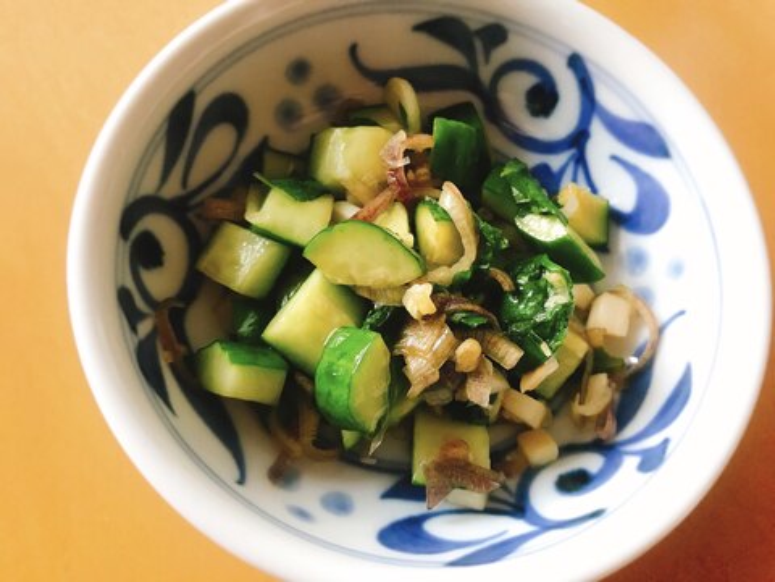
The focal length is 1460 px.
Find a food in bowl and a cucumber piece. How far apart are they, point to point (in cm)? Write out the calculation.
Food in bowl: pixel (414, 301), depth ~ 24.6 cm
Cucumber piece: pixel (364, 256), depth ~ 24.6 cm
Difference in the image plane ~ 1.1 cm
Depth difference = 24.6 - 24.6 = 0.0 cm
Total distance = sqrt(difference in the image plane**2 + depth difference**2) = sqrt(1.1**2 + 0.0**2) = 1.1 cm
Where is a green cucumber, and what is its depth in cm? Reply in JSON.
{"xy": [540, 220], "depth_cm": 25.8}
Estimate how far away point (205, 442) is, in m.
0.248
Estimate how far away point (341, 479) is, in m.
0.258
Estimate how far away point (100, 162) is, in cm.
23.9
